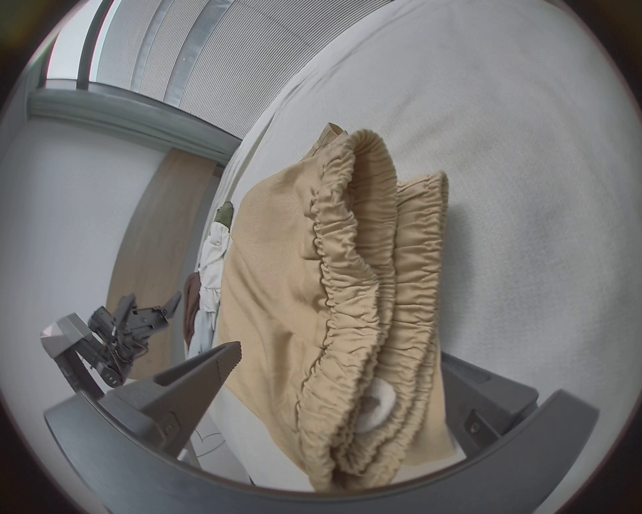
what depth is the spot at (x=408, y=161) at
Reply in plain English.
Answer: Approximately 4.1 in.
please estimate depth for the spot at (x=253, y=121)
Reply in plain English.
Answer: About 37.2 in.
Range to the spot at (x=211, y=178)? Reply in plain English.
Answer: About 43.2 in.
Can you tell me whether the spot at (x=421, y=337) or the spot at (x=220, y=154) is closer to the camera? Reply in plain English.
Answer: The spot at (x=421, y=337) is in front.
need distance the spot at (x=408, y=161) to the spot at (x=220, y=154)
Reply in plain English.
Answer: The distance is about 56.6 in.
